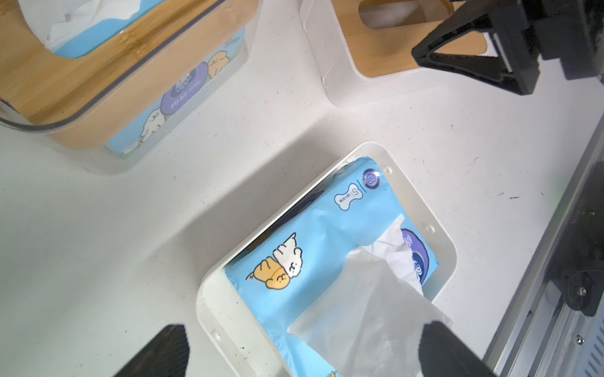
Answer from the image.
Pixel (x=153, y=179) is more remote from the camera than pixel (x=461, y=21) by 57 mm.
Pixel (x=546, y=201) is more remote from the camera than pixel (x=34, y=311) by 164 mm.
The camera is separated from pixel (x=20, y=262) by 207 mm.
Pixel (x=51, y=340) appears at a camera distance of 206 mm.
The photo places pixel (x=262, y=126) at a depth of 274 mm.
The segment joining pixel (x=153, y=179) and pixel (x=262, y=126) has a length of 102 mm.
